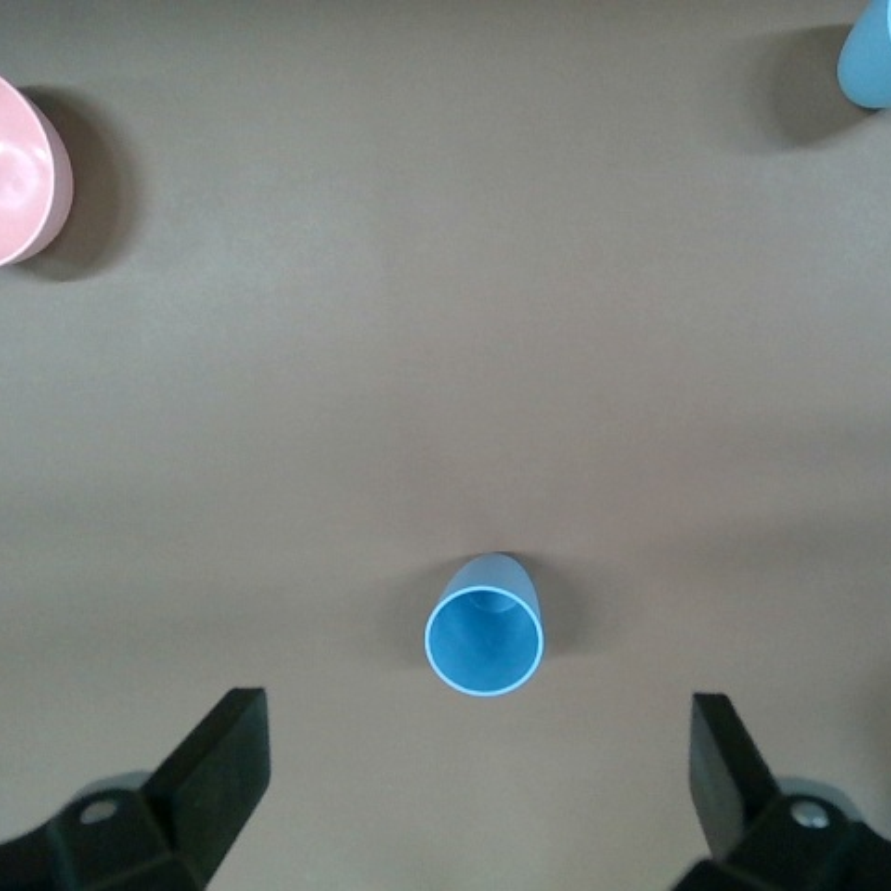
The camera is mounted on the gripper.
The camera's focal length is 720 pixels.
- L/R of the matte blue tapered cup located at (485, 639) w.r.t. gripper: Left
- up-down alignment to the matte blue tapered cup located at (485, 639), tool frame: 125 millimeters down
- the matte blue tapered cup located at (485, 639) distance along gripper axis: 359 millimeters
